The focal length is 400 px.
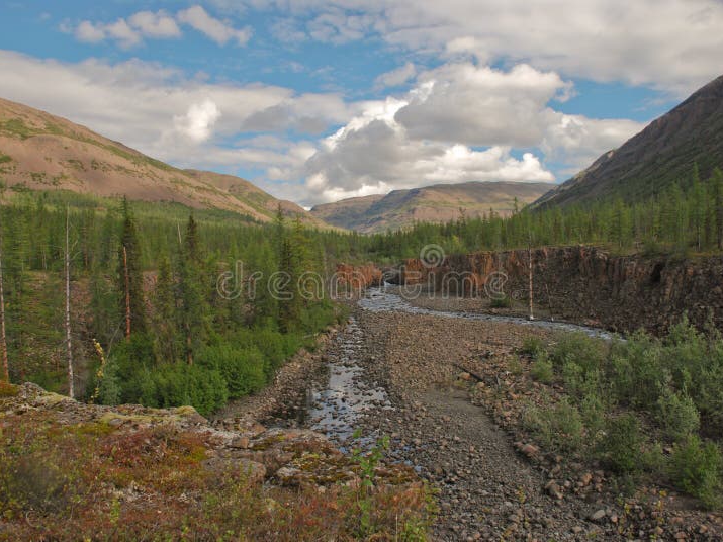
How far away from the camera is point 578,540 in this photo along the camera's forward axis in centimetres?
1065

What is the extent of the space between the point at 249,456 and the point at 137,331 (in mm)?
21151

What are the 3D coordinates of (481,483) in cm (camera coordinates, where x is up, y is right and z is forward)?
(-741, 419, 1384)

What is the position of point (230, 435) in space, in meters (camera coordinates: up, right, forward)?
(-6.34, -5.05, 15.53)

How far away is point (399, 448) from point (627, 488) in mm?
8284

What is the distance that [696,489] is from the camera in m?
11.8

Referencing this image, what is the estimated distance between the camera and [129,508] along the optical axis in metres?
8.38

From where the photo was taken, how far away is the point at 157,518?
26.0 ft

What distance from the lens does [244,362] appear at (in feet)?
84.6

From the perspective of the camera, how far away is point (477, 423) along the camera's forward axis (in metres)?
19.3

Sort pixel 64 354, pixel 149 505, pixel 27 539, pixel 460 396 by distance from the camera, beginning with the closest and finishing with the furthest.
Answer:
pixel 27 539
pixel 149 505
pixel 460 396
pixel 64 354

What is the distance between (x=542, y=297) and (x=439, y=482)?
4713cm

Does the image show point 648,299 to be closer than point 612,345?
No

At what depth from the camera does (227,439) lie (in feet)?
48.9

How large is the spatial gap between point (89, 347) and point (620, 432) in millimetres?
35228

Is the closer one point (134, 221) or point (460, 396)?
point (460, 396)

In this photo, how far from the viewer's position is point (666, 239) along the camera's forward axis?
188 feet

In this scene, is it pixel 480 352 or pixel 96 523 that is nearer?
pixel 96 523

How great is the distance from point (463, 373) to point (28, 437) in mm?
22990

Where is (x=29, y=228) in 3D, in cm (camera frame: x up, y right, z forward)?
(685, -5322, 6544)

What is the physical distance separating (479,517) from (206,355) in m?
19.6

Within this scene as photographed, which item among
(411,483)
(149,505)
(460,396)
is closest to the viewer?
(149,505)

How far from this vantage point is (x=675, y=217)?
178 feet
